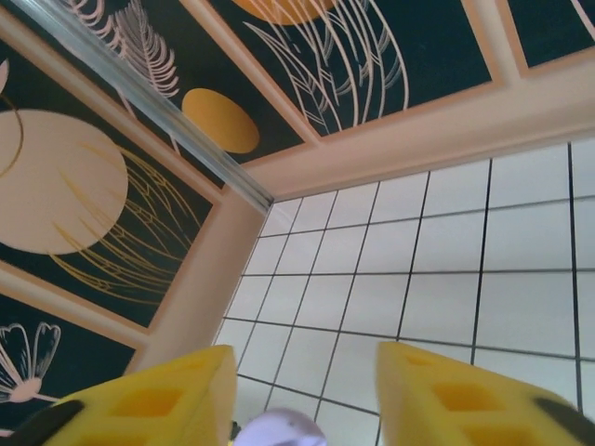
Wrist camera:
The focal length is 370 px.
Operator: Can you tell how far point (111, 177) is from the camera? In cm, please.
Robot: 70.9 cm.
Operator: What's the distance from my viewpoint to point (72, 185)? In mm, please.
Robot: 660 mm.
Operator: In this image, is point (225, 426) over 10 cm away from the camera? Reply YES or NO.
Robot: NO.
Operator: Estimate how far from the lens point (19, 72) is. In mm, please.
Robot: 618 mm.
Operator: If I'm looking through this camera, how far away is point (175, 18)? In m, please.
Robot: 0.591 m.
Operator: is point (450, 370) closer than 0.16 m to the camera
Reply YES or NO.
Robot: YES.
